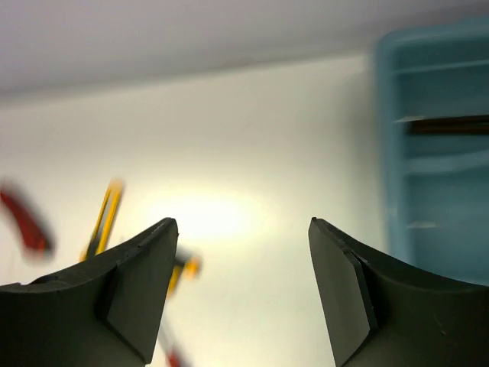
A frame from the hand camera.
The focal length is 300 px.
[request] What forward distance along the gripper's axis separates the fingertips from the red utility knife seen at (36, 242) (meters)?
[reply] Roughly 0.138 m.
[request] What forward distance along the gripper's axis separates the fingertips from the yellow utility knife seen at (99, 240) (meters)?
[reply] Roughly 0.130 m.
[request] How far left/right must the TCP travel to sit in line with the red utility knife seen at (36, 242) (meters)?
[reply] 0.305 m to the left.
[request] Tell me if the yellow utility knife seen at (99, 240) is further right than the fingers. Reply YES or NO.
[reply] NO.
